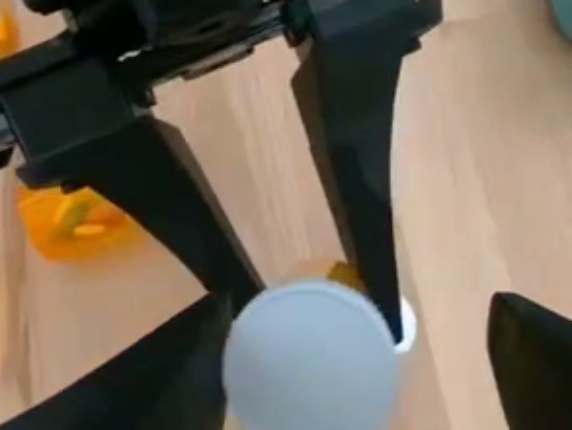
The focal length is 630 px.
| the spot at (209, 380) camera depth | 8.9cm |
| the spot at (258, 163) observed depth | 32.9cm |
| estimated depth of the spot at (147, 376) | 7.4cm |
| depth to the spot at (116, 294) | 30.7cm |
